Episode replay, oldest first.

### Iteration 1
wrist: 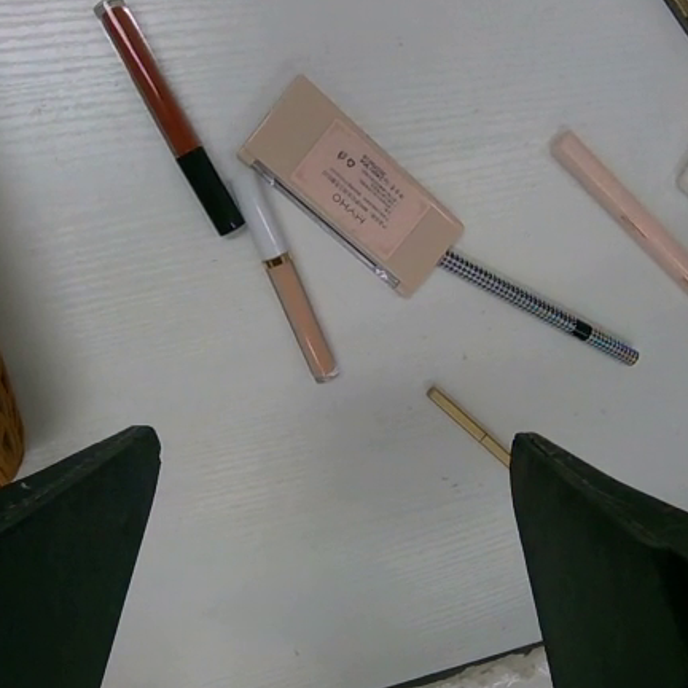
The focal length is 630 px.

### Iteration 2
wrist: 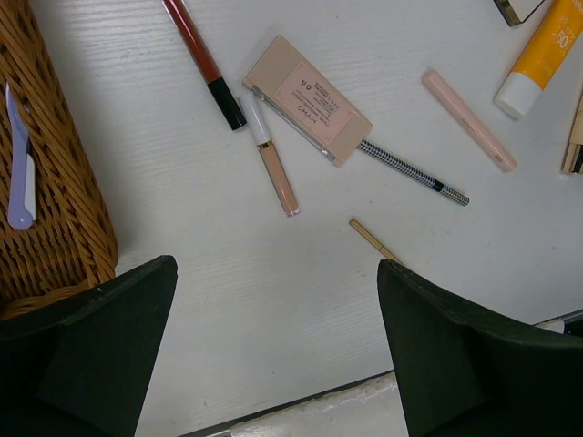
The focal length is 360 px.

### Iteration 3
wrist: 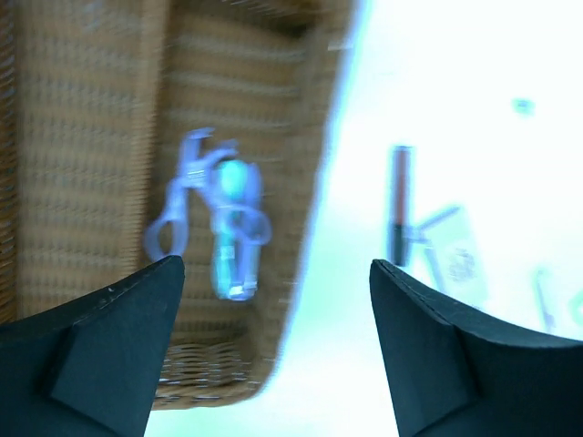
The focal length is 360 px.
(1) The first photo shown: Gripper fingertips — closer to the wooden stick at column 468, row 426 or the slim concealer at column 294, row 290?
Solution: slim concealer
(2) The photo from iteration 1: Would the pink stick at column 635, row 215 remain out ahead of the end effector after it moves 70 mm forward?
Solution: Yep.
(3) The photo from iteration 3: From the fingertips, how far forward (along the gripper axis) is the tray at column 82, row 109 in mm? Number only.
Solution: 115
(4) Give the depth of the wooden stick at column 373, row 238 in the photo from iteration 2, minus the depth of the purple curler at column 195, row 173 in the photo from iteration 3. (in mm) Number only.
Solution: 83
